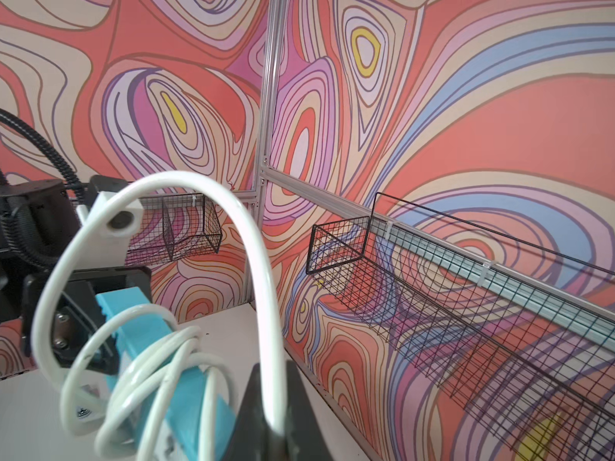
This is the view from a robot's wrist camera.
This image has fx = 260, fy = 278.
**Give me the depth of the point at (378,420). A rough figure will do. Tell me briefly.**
Close to 24 inches.

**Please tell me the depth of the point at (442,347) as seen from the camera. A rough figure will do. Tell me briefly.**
Roughly 20 inches.

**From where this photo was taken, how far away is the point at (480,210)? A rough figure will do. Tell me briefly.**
17 inches or so.

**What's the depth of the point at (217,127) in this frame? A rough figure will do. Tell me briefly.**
Roughly 27 inches.

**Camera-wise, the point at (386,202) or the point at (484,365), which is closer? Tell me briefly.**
The point at (484,365) is closer to the camera.

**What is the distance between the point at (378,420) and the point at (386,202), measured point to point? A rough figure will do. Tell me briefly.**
The distance is about 18 inches.

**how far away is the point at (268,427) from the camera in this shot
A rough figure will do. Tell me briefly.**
I'd say 3 inches.

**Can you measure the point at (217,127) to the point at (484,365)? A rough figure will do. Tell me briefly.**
Close to 29 inches.

